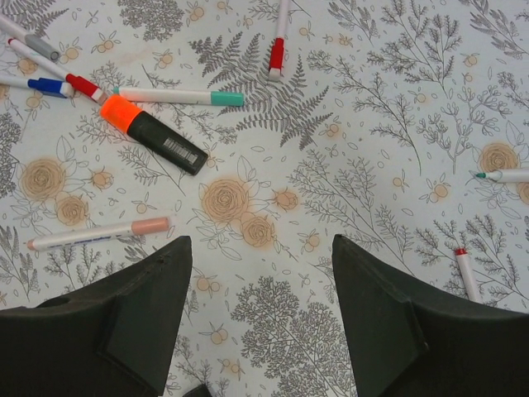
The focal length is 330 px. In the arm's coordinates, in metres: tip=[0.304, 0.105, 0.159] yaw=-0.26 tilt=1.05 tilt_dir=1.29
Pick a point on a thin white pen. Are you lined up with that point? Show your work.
Thin white pen: at (103, 233)
Where the gripper would land if it went straight down: (258, 252)
Error right in the picture ≈ -0.138 m
Error up in the picture ≈ 0.016 m
Picture right, in the arm's axes = (cos(yaw), sin(yaw)) = (cos(-0.26), sin(-0.26)) = (0.966, -0.257)
Picture up, in the arm's axes = (-sin(yaw), cos(yaw)) = (0.257, 0.966)
Move = error right × picture right + error up × picture up = -0.138 × (0.966, -0.257) + 0.016 × (0.257, 0.966) = (-0.129, 0.051) m
Goal = tip + move = (0.304, 0.105) + (-0.129, 0.051) = (0.175, 0.156) m
Distance to move = √((-0.129)² + 0.051²) = 0.139 m
Lined up (within 0.02 m)? 0.139 ≥ 0.02, so no
